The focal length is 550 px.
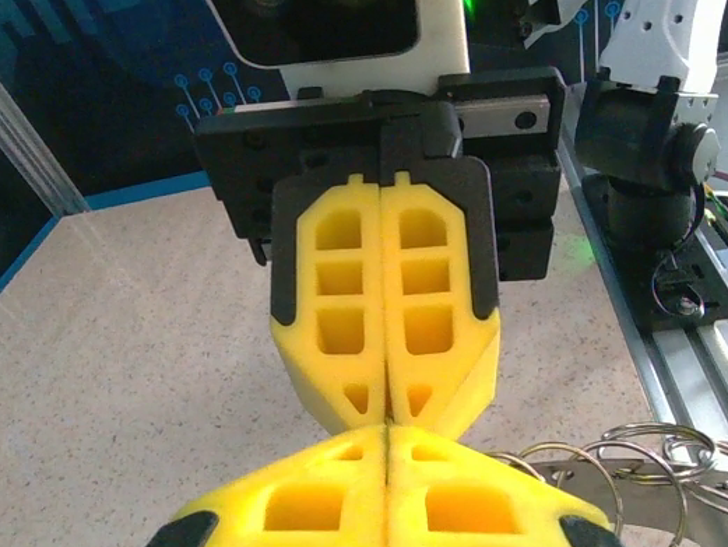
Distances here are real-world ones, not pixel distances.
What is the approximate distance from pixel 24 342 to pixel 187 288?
193 millimetres

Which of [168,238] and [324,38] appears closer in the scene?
[324,38]

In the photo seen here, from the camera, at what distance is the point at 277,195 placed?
13.1cm

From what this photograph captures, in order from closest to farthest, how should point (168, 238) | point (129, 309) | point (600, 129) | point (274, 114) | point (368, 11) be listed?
point (368, 11) < point (274, 114) < point (600, 129) < point (129, 309) < point (168, 238)

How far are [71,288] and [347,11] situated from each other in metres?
0.658

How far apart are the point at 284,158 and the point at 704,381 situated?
0.341 metres

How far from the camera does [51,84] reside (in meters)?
0.750

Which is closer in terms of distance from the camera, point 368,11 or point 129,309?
point 368,11

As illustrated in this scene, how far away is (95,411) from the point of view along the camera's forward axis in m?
0.497

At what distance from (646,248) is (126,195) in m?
0.721

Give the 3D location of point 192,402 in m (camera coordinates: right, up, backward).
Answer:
(-0.147, -0.110, -0.472)

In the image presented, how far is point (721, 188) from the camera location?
1.588ft

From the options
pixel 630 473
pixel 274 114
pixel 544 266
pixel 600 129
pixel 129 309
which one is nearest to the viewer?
pixel 274 114

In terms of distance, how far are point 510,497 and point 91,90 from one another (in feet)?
2.753

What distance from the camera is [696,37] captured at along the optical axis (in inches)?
12.99

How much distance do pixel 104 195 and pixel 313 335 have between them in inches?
33.54

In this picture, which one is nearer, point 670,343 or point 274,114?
point 274,114

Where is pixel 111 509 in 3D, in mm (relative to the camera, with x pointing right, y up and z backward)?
(-189, -176, -415)

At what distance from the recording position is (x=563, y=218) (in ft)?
1.676

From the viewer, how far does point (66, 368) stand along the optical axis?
1.821 feet

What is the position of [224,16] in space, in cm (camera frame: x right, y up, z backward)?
(-2.9, 5.3, -11.1)

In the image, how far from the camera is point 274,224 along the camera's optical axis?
0.421 ft

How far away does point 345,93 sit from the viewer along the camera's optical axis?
15.6 cm
